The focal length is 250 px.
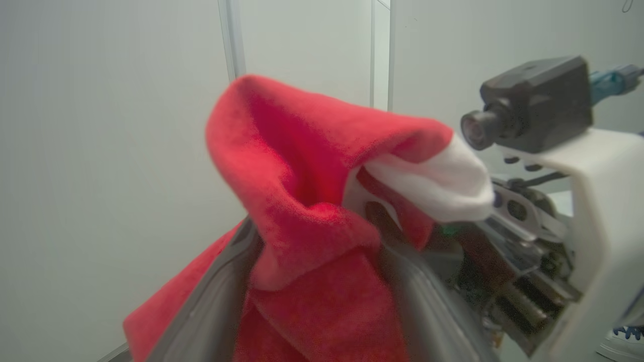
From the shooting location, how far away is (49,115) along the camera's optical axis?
0.42 metres

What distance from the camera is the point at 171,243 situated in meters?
0.67

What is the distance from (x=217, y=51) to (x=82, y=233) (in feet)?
1.79

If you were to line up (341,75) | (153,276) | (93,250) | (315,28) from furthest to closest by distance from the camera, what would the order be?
(341,75) → (315,28) → (153,276) → (93,250)

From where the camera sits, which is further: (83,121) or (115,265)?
(115,265)

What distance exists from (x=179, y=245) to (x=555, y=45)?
1.52 metres

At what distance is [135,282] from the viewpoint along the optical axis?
0.60m

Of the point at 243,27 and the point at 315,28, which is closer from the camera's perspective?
the point at 243,27

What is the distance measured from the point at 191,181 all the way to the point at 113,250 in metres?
0.24

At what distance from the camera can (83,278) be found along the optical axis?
1.674ft

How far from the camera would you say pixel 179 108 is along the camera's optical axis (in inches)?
24.54

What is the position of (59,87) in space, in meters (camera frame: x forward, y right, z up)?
(0.425, -0.477, 0.161)

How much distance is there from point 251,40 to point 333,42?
19.96 inches

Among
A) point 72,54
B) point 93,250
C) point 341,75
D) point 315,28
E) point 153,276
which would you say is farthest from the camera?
point 341,75

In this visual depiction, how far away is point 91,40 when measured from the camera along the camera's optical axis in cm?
44.9

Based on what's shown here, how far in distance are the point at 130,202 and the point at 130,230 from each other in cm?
6.8

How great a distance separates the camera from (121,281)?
0.57m

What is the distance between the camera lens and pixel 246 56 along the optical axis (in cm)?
76.1

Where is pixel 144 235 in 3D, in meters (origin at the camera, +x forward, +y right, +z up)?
(0.607, -0.439, -0.152)

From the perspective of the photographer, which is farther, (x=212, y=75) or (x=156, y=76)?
(x=212, y=75)

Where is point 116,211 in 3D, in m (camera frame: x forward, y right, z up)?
(0.546, -0.461, -0.084)

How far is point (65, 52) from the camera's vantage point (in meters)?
0.42

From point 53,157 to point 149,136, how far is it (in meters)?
0.18
